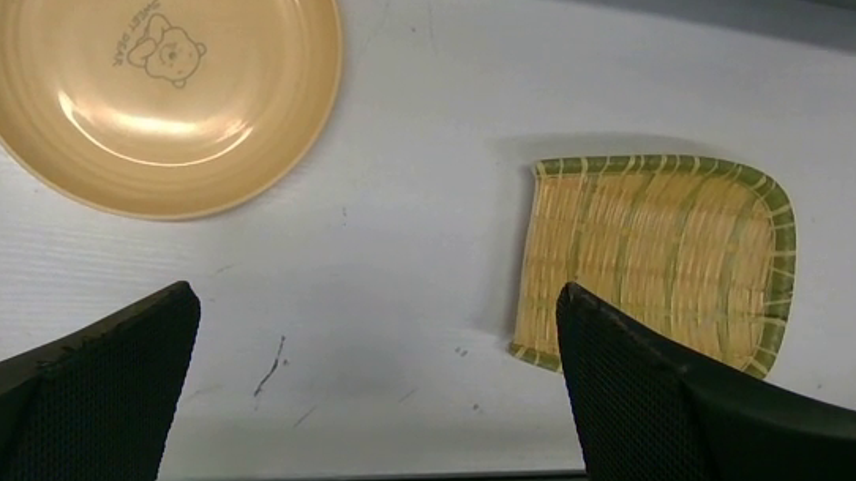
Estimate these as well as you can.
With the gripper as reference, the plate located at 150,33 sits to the left.
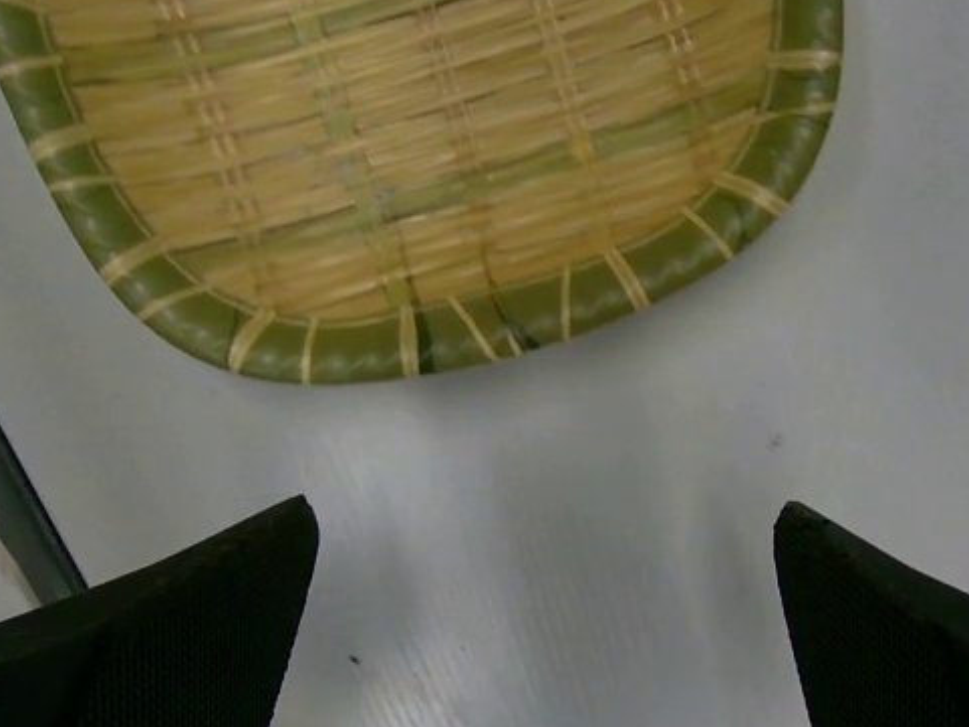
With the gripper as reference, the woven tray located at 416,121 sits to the left.
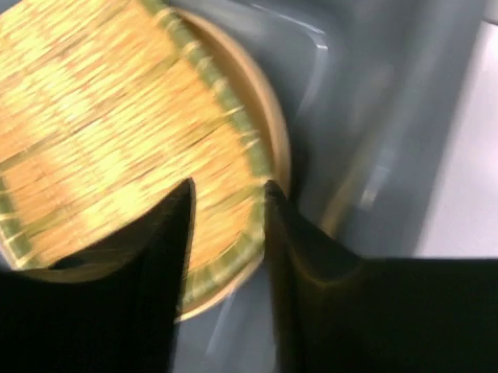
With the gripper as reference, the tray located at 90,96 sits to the left.
